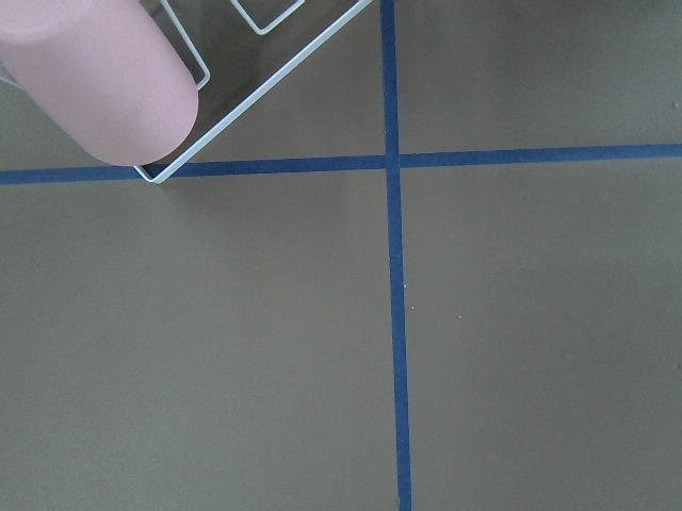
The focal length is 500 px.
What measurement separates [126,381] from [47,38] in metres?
0.24

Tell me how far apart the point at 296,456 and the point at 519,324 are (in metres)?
0.19

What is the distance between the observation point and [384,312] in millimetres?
363

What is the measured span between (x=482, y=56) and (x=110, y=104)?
250 millimetres

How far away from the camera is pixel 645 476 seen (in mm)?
370

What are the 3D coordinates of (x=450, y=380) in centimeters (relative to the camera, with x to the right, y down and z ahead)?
(8.0, 9.0, 36.6)

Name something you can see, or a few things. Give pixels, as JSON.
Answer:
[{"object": "wire rack", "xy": [194, 148]}]

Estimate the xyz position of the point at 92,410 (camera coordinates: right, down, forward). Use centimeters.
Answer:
(-18.4, 11.2, 36.4)

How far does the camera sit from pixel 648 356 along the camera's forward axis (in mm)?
365

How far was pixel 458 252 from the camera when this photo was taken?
0.36 m

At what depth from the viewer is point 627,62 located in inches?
13.95

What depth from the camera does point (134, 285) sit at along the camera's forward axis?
36.0 cm

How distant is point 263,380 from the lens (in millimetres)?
365

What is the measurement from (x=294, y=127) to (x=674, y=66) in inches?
10.89

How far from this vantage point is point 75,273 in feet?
1.18
